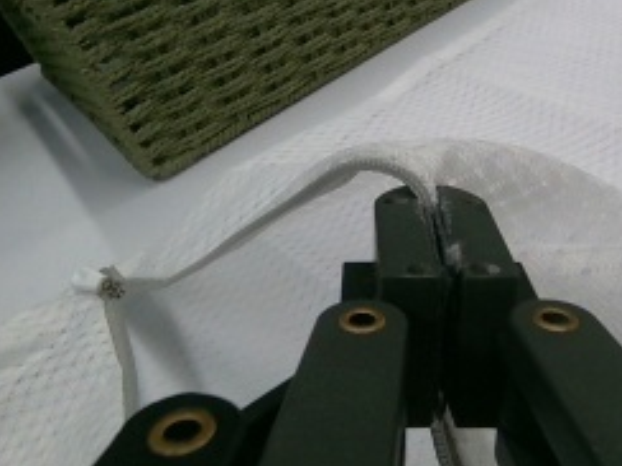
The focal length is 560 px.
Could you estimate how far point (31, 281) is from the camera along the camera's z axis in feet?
0.986

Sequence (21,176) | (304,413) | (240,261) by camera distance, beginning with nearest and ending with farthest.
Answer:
1. (304,413)
2. (240,261)
3. (21,176)

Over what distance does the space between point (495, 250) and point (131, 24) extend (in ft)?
0.821

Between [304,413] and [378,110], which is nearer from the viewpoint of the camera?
[304,413]

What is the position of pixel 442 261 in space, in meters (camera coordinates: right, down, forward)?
(0.021, 0.005, 0.088)

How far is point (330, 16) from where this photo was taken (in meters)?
0.333

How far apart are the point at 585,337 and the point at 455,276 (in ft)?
0.069

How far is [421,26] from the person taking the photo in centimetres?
37.2

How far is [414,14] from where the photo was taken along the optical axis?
363mm

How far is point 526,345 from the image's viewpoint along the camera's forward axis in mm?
65

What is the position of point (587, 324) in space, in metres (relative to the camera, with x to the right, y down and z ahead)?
(0.036, 0.012, 0.068)

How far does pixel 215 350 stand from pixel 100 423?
4.7 cm

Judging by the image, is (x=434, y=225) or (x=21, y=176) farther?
(x=21, y=176)

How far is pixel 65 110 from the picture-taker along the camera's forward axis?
0.439 meters

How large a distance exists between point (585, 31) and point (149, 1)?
0.248 metres

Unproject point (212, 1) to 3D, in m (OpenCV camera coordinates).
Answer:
(-0.050, -0.120, 0.293)

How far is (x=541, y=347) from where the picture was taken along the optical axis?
6.4cm

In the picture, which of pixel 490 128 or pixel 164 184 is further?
pixel 164 184

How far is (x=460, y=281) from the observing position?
3.10 inches

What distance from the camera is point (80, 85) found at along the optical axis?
33.3 centimetres

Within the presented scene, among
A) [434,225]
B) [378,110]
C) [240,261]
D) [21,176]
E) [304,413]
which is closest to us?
[304,413]

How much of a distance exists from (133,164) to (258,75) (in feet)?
0.288
